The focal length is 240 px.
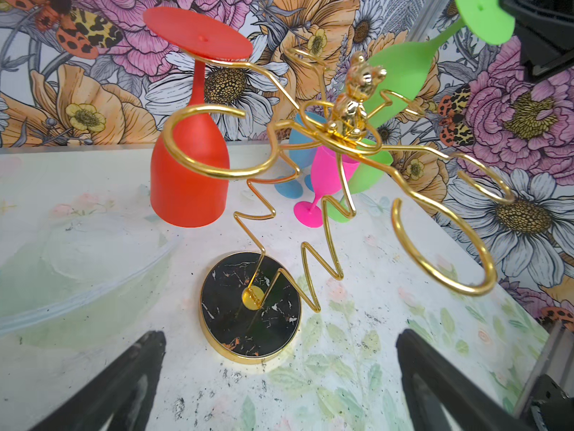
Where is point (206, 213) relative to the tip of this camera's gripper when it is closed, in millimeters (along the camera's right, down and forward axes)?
(-84, -51, 164)

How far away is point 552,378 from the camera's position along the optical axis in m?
0.481

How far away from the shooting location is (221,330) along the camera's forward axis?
32.3 centimetres

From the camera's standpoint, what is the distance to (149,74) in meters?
0.467

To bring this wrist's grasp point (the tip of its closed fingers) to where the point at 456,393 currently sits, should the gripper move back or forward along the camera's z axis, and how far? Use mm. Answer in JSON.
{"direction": "back", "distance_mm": 24}

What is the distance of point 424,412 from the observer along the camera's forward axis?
0.282ft

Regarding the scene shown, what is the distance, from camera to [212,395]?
0.964 feet

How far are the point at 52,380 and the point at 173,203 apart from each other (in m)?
0.224

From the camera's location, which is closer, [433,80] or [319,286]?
[319,286]

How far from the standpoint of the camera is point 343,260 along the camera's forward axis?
0.504 metres

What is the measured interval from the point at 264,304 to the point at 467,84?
764 millimetres

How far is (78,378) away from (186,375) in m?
0.112

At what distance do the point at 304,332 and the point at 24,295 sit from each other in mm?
368

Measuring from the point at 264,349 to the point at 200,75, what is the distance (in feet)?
1.005

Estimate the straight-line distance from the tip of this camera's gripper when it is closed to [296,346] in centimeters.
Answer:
29.9

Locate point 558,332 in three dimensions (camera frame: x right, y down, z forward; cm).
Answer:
(62.1, 24.8, 58.0)

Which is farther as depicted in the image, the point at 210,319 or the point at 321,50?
the point at 321,50

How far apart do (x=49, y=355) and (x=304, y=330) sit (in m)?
0.312

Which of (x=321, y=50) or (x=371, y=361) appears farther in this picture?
(x=321, y=50)

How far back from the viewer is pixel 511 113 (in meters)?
0.609

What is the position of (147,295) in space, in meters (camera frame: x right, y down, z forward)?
(-0.196, 0.104, 0.338)

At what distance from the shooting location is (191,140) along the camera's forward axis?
0.686ft

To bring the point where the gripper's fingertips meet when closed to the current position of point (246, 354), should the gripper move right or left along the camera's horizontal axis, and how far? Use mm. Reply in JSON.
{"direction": "left", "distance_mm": 49}

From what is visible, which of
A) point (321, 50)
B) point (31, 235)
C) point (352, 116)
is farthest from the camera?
point (321, 50)

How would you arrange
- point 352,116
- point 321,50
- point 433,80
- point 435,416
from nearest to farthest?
1. point 435,416
2. point 352,116
3. point 321,50
4. point 433,80

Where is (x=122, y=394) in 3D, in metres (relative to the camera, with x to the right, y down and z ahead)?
(-0.049, 0.050, 0.072)

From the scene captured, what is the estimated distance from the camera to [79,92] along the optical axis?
1.414 ft
